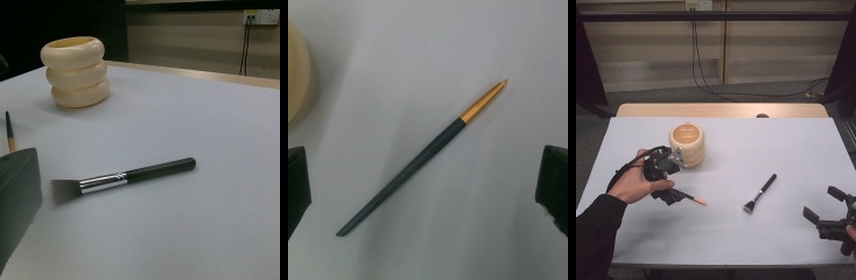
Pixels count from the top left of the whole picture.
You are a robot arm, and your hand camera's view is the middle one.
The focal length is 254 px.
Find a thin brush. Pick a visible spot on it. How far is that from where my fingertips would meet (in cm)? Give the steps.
Where the fingertips would meet: at (418, 156), depth ≈ 11.4 cm
Thin brush: at (423, 158), depth ≈ 16.5 cm
Ahead = object depth - fingertip depth = 16.5 - 11.4 = 5.1 cm
Right of the fingertips ≈ 0.8 cm
Down from the fingertips ≈ 0.4 cm
Distance = √(ahead² + right² + down²) = √(5.1² + 0.8² + 0.4²) = 5.2 cm
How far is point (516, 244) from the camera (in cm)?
15.5
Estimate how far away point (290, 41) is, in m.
0.161
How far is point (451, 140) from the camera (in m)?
0.167
